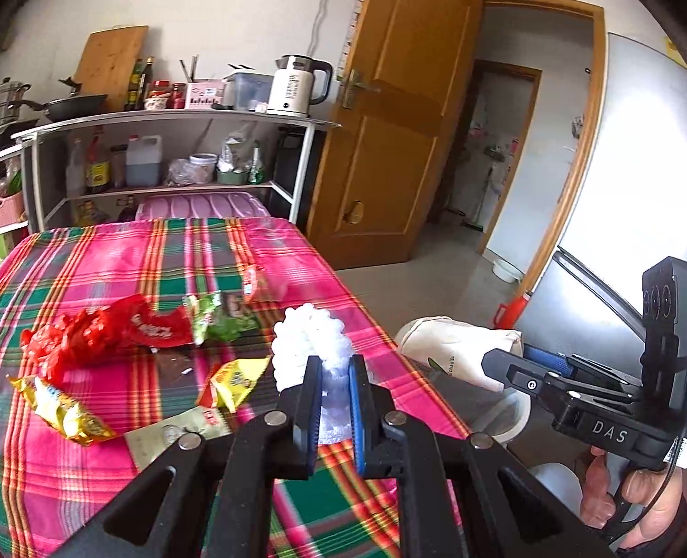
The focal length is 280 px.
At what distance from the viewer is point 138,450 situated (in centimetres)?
13.1

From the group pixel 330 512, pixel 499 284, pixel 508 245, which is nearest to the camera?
pixel 330 512

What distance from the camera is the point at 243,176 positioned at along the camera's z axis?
1.129 m

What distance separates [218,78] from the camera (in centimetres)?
79.5

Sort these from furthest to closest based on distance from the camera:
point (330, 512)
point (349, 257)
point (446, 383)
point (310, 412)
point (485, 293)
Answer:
point (485, 293) → point (349, 257) → point (446, 383) → point (330, 512) → point (310, 412)

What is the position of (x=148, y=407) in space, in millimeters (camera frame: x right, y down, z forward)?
(-155, 101, 166)

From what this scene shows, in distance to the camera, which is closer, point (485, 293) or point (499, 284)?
point (485, 293)

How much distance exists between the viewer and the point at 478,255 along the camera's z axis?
8.113 feet

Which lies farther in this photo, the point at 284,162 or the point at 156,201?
the point at 284,162

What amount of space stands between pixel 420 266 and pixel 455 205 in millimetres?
1823

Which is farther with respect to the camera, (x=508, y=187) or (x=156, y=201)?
(x=508, y=187)

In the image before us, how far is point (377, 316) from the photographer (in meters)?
1.237

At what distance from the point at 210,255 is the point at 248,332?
0.169m

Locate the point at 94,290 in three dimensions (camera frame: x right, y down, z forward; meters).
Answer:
(-0.307, 0.010, 0.244)

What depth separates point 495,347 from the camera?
0.156 metres

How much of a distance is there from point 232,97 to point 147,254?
870mm

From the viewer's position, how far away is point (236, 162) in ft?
3.536

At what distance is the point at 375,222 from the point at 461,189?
7.363ft

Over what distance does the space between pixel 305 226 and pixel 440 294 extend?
867mm

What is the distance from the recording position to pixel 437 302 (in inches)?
58.82

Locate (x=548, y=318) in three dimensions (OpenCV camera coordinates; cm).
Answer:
(57.4, 10.2, 62.6)

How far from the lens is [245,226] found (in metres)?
0.482

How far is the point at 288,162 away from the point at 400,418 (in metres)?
1.304
